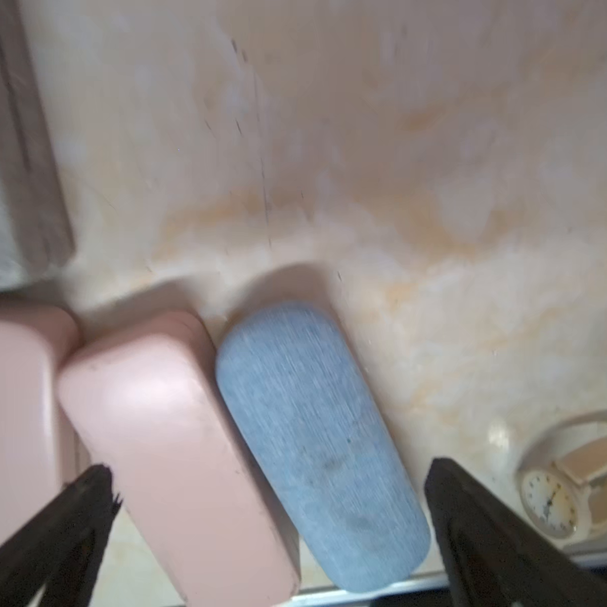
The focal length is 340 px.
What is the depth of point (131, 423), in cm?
15.9
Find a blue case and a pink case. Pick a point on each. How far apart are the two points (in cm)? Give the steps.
Blue case: at (289, 378), depth ≈ 14.9 cm
Pink case: at (138, 388), depth ≈ 15.4 cm
Gap across the image ≈ 6.8 cm
Depth gap = 15.4 − 14.9 = 0.5 cm
Distance = √(gap across the image² + depth gap²) = √(6.8² + 0.5²) = 6.8 cm
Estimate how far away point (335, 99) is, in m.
0.148
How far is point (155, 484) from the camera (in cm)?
16.9
